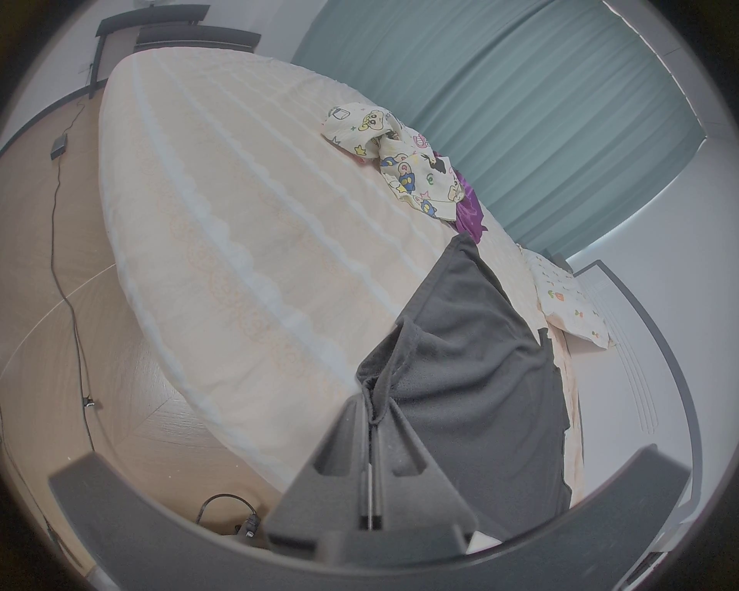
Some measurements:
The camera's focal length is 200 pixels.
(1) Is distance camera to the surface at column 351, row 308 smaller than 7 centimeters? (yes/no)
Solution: No.
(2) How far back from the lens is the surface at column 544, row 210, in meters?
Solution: 1.128 meters.
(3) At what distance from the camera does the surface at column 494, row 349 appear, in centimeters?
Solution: 23.3 centimeters.
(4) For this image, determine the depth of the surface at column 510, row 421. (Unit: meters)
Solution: 0.182 meters.
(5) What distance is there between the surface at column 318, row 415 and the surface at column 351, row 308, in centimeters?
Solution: 7.8 centimeters.
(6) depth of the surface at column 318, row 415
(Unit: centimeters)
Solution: 10.3 centimeters.
